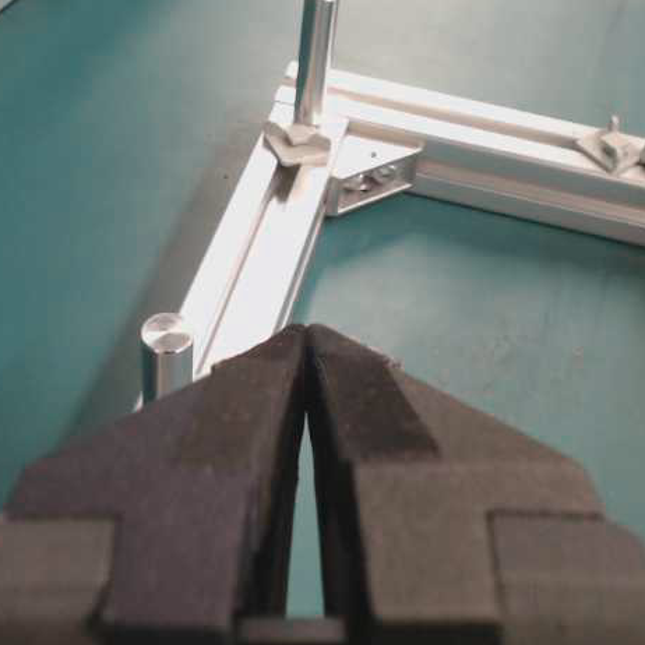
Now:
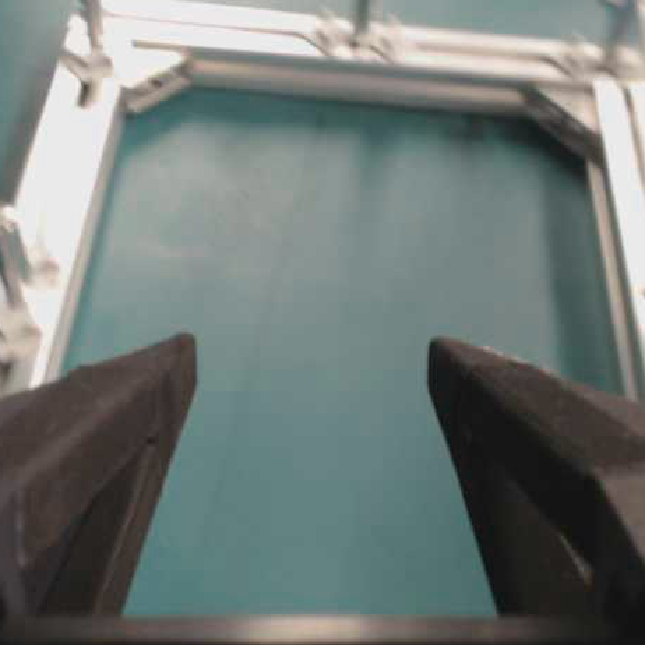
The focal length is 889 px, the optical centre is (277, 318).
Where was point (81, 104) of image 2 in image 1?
[279, 194]
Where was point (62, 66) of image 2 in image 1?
[263, 142]
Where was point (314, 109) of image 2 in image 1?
[579, 244]
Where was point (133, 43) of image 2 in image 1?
[348, 126]
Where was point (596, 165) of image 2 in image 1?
out of view
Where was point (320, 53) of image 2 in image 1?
[600, 170]
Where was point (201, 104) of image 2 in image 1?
[427, 217]
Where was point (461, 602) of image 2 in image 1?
out of view
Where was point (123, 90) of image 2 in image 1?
[331, 182]
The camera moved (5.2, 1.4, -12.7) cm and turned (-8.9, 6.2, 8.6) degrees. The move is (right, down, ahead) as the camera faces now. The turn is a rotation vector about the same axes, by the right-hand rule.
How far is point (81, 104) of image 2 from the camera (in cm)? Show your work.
In image 1: (279, 194)
Lens distortion: small
With the camera's turn undone = (279, 194) rotated by (8.9, -6.2, -8.6) degrees = (151, 56)
Disparity in x = 151 - 81 = 70 px
Pixels from centre = 151 - 277 = -126 px
Depth = (focal length * move right - pixels from centre * move ahead) / disparity = (889 * 5.2 - (-126) * (-12.7)) / 70 = (4622.8 - 1600.2) / 70 = 3022.6 / 70 = 43.2 cm
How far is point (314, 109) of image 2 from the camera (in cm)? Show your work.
In image 1: (579, 244)
Lens distortion: small
With the camera's turn undone = (579, 244) rotated by (8.9, -6.2, -8.6) degrees = (458, 69)
Disparity in x = 458 - 314 = 144 px
Pixels from centre = 458 - 277 = 181 px
Depth = (focal length * move right - pixels from centre * move ahead) / disparity = (889 * 5.2 - 181 * (-12.7)) / 144 = (4622.8 - (-2298.7)) / 144 = 6921.5 / 144 = 48.1 cm
